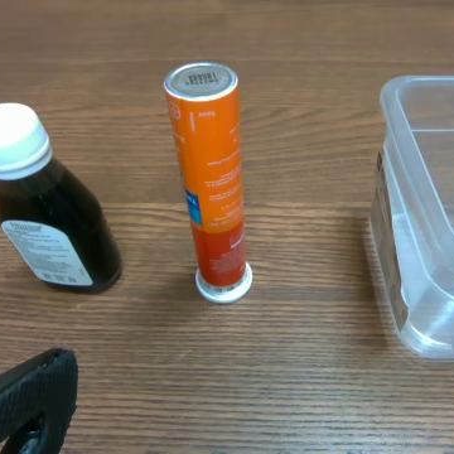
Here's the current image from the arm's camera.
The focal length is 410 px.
<question>If the white cap at pixel (5, 136) were moved across to the opposite side of the gripper, which way would it go in the image, left or right?</question>
<answer>right</answer>
<question>When passing the orange cylindrical tube at pixel (201, 86) over to the white cap at pixel (5, 136), does the object travel rightward in the photo?</question>
<answer>no</answer>
<question>If a banner gradually covered the image from the top down, which of the white cap at pixel (5, 136) or the bottle at pixel (52, 222) would be hidden first?</question>
<answer>the white cap</answer>
<question>Going straight to the bottle at pixel (52, 222) from the orange cylindrical tube at pixel (201, 86), does the wrist move toward the image's left or right side?</question>
<answer>left</answer>
<question>Would taping a card over the right half of the image leave the bottle at pixel (52, 222) mostly uncovered?</question>
<answer>yes</answer>
